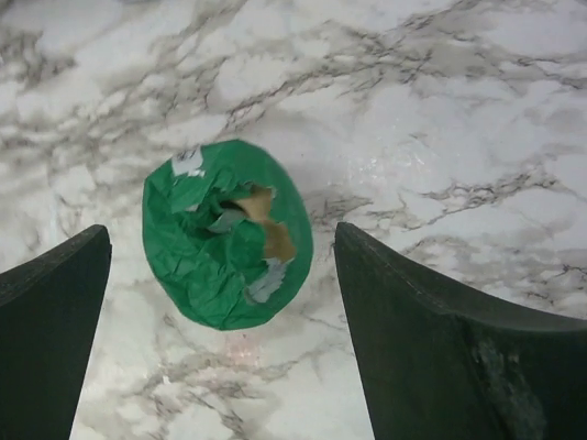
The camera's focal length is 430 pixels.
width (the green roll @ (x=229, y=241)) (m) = 0.10
